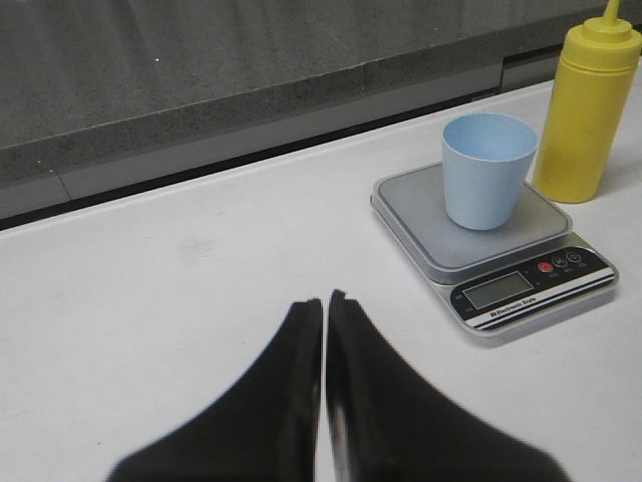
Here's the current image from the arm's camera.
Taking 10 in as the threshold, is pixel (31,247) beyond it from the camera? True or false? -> true
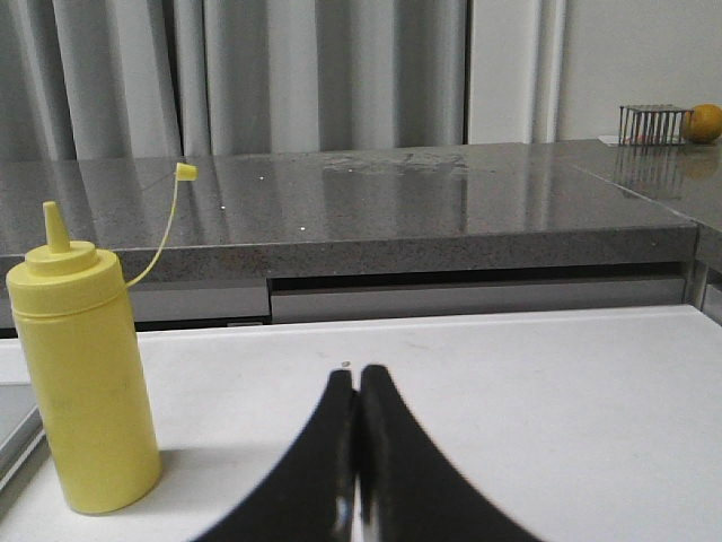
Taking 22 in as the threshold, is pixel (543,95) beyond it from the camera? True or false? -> true
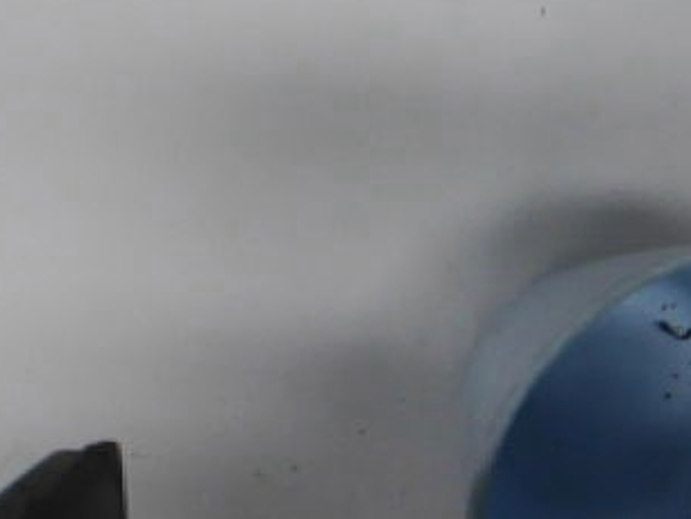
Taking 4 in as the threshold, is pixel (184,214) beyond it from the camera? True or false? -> true
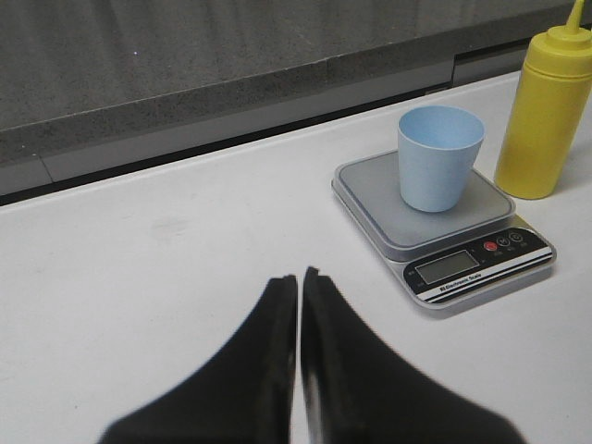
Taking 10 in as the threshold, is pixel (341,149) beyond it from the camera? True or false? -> true
